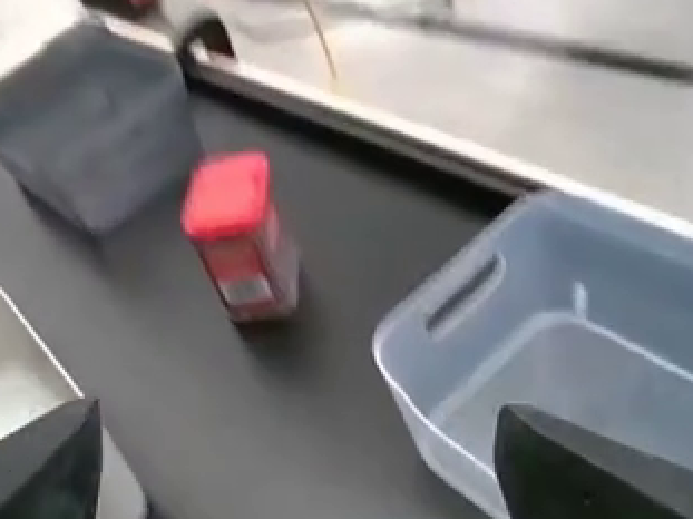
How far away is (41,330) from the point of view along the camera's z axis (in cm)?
48.7

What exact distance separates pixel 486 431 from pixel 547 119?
5.889ft

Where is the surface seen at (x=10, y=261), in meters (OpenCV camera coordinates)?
(-0.268, 0.001, 0.550)

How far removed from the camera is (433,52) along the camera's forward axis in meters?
2.388

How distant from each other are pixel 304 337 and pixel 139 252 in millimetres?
162

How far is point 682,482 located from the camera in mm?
83

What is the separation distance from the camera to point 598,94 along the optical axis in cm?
208.2

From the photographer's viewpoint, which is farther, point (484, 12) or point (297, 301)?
point (484, 12)

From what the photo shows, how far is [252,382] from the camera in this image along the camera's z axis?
0.427 m

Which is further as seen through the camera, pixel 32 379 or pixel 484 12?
pixel 484 12

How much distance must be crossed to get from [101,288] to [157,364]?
0.305ft

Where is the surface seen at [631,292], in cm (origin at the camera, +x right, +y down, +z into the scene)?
(14.6, 1.9, 40.4)

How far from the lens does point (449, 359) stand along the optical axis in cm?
39.1

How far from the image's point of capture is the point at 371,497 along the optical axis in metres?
0.363

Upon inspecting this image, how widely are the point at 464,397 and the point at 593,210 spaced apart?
0.114 m

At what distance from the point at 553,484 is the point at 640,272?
0.323 meters

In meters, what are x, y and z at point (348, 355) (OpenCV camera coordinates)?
(0.000, 0.056, 0.427)

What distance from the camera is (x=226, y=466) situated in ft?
1.276

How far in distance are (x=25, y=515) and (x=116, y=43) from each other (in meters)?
0.607

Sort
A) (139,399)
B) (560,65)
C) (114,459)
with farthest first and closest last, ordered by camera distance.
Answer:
(560,65) > (139,399) > (114,459)

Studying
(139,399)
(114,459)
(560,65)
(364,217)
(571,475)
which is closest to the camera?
(571,475)

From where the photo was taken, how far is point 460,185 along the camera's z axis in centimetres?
51.1

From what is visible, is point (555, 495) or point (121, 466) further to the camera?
point (121, 466)
